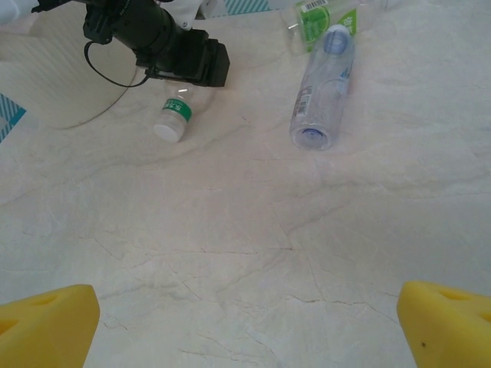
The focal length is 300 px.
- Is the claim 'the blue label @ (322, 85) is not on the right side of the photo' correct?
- No
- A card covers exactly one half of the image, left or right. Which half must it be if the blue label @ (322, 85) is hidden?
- Right
